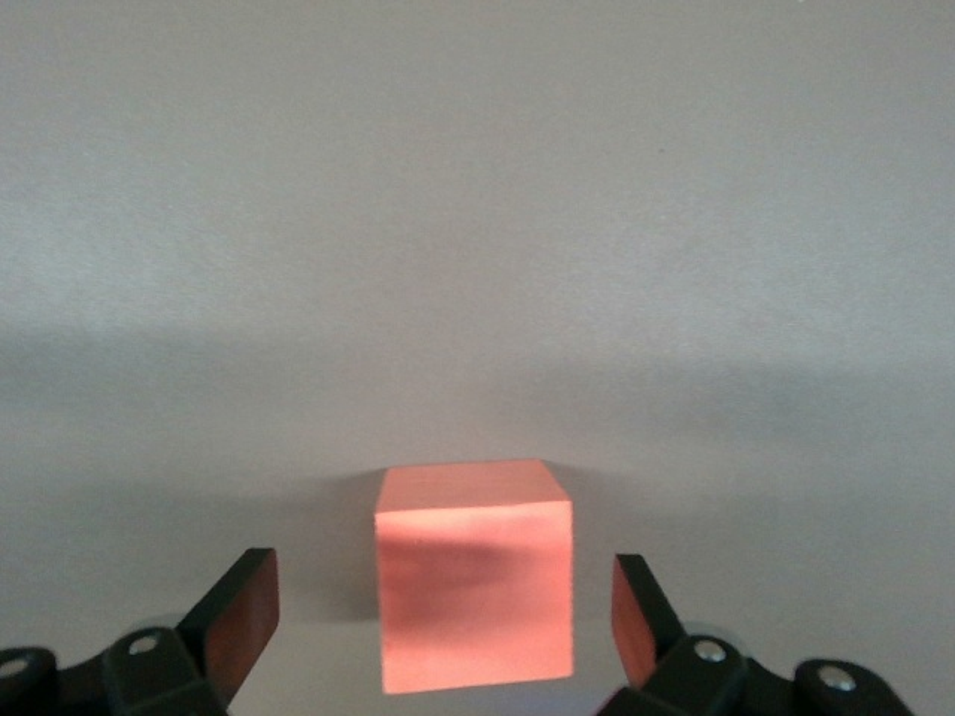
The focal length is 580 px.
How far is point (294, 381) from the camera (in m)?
0.229
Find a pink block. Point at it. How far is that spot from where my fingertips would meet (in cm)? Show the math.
Where the fingertips would meet: pixel (445, 583), depth ≈ 16.4 cm
Pink block: pixel (475, 536), depth ≈ 17.7 cm
Ahead = object depth − fingertip depth = 17.7 − 16.4 = 1.3 cm
Right of the fingertips ≈ 0.8 cm
Down from the fingertips ≈ -0.9 cm
Distance = √(ahead² + right² + down²) = √(1.3² + 0.8² + (-0.9)²) = 1.8 cm
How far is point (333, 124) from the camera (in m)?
0.225
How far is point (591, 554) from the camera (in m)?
0.242
